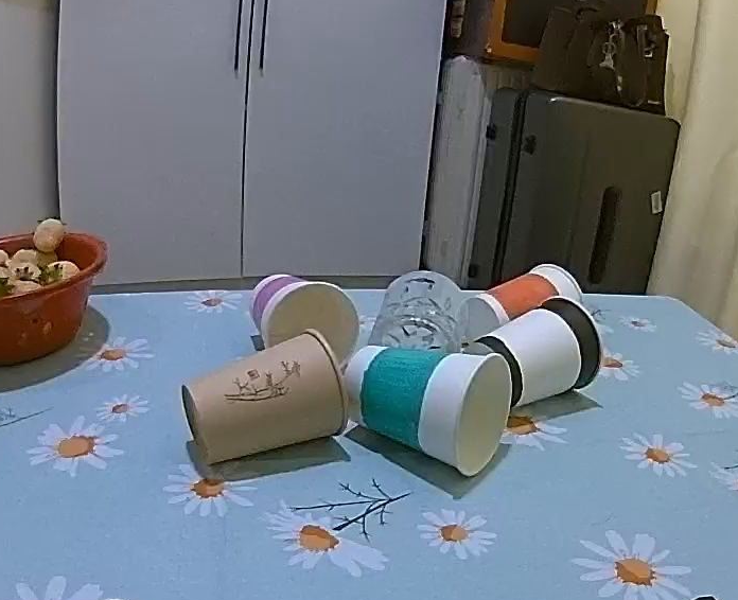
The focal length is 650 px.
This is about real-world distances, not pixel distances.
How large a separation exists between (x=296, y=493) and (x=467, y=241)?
1377mm

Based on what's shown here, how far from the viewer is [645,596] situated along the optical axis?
0.967 feet

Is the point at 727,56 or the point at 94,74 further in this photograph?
the point at 94,74

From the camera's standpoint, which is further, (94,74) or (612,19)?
(94,74)

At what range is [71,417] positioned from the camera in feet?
1.398

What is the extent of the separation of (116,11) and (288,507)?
156.1 centimetres

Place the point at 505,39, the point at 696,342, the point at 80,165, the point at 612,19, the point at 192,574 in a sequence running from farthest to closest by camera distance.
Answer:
1. the point at 80,165
2. the point at 505,39
3. the point at 612,19
4. the point at 696,342
5. the point at 192,574

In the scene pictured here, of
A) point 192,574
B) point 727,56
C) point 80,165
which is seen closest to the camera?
point 192,574

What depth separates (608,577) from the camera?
0.308 metres

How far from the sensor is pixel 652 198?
138.0 cm

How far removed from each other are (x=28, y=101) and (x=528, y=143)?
1167 millimetres

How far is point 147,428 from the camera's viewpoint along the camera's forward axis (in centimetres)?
41.9

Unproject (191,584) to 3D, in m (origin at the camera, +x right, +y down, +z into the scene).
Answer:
(-0.089, 0.135, 0.290)

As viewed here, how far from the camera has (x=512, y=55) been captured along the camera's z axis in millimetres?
1456

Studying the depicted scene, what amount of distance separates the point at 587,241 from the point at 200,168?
991 mm

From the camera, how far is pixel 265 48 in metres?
1.607

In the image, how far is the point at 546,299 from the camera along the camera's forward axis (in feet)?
1.801

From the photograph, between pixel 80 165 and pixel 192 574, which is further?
pixel 80 165

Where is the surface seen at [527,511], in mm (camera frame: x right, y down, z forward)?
(93, 122, 361)

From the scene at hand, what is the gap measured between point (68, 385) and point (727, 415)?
537mm

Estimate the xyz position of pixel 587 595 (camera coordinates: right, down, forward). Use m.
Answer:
(0.111, 0.147, 0.295)

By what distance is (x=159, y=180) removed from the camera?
1.674 m

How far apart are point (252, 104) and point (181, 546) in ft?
4.924
